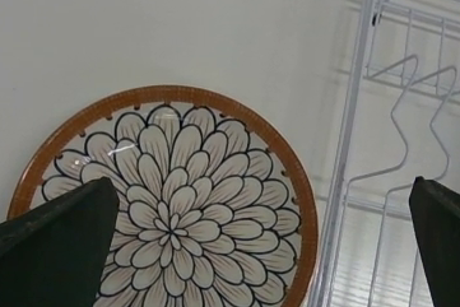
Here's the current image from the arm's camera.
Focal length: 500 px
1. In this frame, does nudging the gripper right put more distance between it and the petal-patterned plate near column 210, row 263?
yep
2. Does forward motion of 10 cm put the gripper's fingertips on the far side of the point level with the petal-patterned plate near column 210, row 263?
yep
